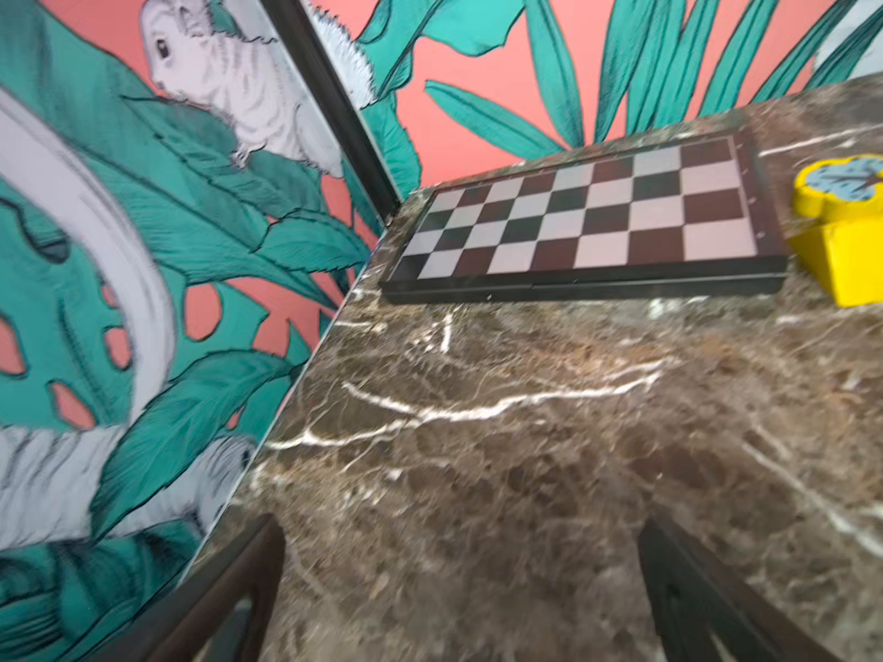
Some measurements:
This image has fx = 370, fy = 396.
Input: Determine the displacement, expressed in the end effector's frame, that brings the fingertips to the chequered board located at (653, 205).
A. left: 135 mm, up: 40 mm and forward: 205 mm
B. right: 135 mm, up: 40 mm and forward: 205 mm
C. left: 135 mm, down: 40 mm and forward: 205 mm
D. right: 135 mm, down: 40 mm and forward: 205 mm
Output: B
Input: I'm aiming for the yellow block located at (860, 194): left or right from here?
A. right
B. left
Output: A
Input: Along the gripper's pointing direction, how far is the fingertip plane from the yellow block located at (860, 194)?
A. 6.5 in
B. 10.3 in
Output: A
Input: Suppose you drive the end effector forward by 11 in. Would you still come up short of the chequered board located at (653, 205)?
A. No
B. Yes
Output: A
